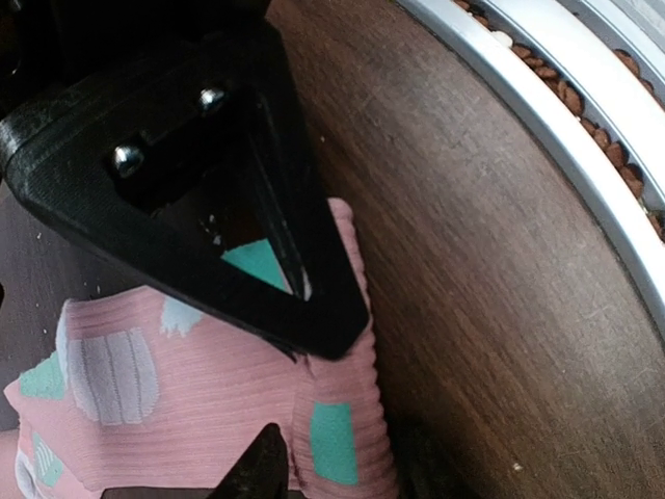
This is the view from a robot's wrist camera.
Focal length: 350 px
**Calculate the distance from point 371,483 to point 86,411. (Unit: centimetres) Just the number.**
12.5

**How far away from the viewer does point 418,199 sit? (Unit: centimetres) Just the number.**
9.8

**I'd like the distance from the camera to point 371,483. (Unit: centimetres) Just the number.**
8.3

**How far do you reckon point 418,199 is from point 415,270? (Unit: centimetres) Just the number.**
2.1

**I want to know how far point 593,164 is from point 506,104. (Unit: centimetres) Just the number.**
3.1

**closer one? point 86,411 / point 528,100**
point 528,100

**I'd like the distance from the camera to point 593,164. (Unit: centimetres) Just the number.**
7.9

